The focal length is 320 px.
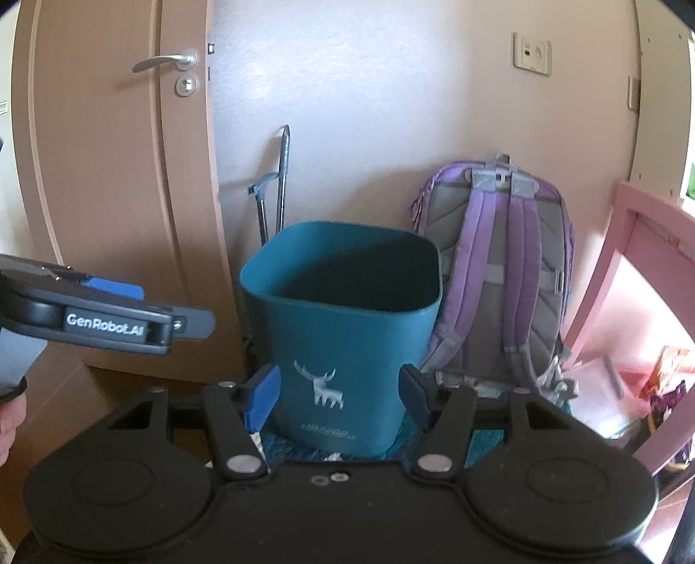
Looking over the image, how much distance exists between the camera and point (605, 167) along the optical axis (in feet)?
1.660

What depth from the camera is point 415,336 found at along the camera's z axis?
1.018ft

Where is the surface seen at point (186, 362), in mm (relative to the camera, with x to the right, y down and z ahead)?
(-523, 229, 978)

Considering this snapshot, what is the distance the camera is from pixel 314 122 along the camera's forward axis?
0.647 metres

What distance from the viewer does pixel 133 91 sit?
533 mm

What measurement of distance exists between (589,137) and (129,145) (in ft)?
3.518

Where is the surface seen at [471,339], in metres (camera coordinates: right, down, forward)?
(0.244, 0.084, 0.574)

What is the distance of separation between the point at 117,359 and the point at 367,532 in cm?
128.7

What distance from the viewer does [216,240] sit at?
752 mm

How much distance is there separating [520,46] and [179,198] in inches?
33.18

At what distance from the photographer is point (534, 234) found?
0.508 meters

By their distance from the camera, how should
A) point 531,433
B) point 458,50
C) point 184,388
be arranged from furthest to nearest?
point 184,388 > point 458,50 > point 531,433

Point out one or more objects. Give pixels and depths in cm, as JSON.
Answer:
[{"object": "purple backpack", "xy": [499, 268], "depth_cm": 54.9}, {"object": "wooden door", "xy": [109, 195], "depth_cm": 67.6}, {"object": "folded metal stick", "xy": [282, 191], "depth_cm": 71.4}]

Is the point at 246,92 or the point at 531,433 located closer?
the point at 531,433

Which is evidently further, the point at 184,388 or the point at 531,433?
the point at 184,388

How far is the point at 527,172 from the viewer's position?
1.904 ft

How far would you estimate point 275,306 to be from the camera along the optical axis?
30.8 centimetres

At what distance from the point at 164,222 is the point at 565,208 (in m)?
0.924
